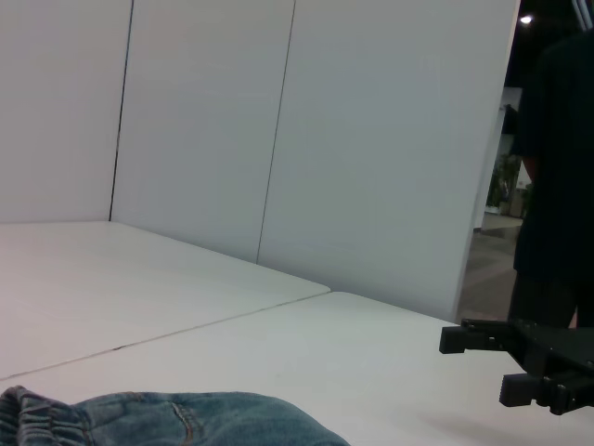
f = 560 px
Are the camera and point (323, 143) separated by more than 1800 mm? No.
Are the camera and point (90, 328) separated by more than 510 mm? Yes.
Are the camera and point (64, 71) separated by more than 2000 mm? No.
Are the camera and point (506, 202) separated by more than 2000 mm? Yes.
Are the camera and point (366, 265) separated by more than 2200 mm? No.
